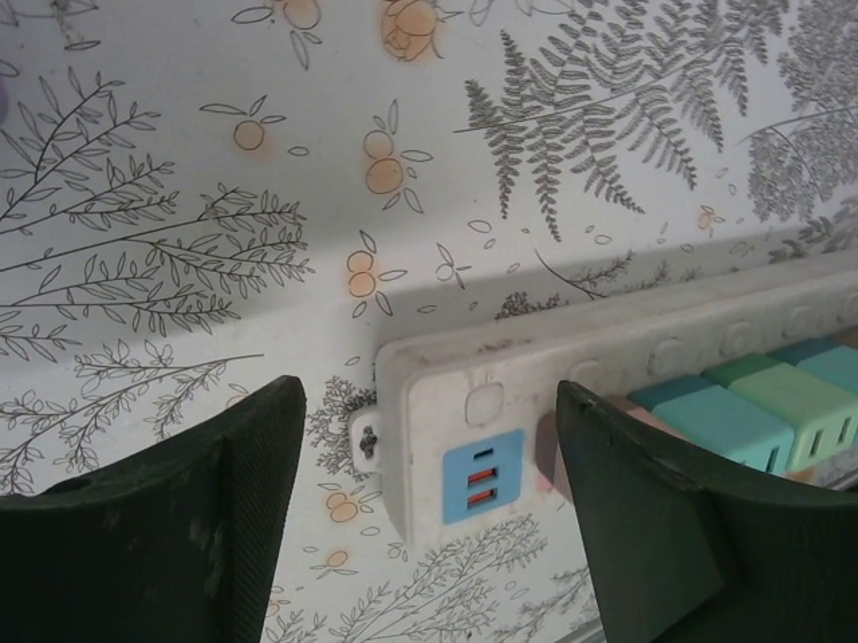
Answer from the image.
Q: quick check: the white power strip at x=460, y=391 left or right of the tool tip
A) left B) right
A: B) right
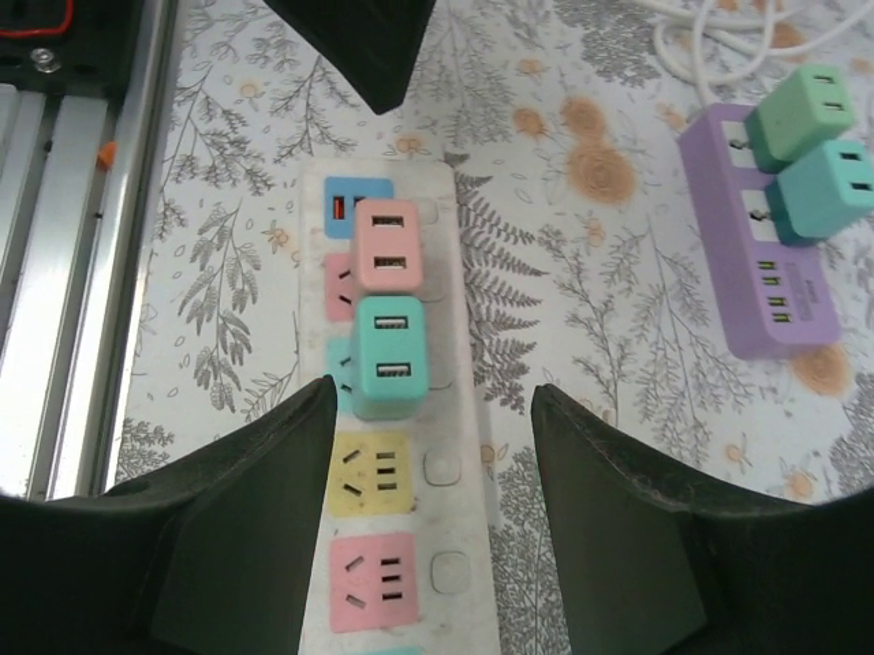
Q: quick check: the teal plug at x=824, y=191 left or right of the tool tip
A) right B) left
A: A) right
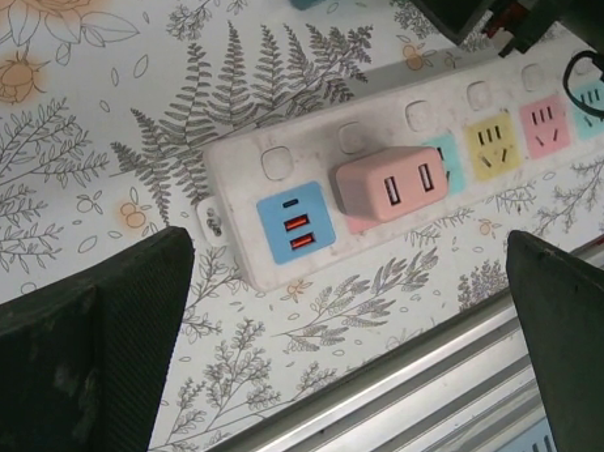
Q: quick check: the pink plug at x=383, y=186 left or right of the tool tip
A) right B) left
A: A) right
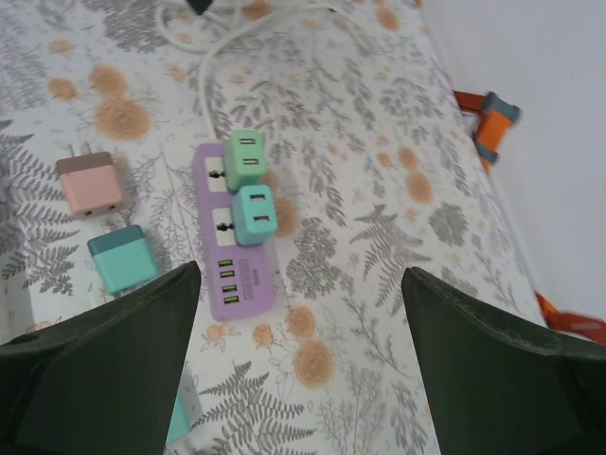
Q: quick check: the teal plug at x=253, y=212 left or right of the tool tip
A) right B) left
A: B) left
